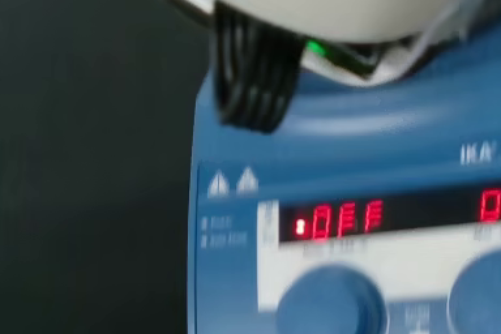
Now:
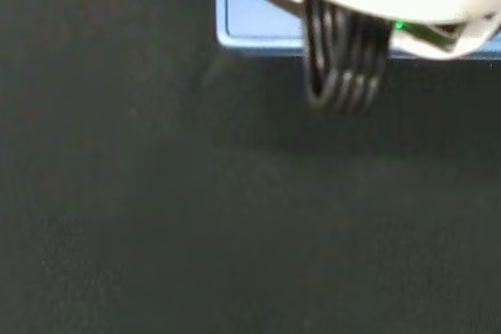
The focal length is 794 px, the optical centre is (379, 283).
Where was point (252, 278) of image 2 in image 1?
out of view
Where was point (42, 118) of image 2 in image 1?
out of view
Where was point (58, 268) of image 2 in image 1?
out of view
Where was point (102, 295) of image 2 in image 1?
out of view
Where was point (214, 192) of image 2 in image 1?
out of view
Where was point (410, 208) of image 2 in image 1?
out of view
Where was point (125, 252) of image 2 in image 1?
out of view
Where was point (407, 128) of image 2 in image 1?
out of view
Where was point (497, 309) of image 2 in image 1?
out of view
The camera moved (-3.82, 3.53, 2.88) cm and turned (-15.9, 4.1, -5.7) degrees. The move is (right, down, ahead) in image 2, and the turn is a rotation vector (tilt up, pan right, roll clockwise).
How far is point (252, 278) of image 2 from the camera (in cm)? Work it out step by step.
In image 1: out of view, so can't triangulate
Estimated depth ≈ 27.1 cm
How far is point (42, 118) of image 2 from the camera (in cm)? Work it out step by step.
In image 1: out of view, so can't triangulate
Estimated depth ≈ 30.1 cm
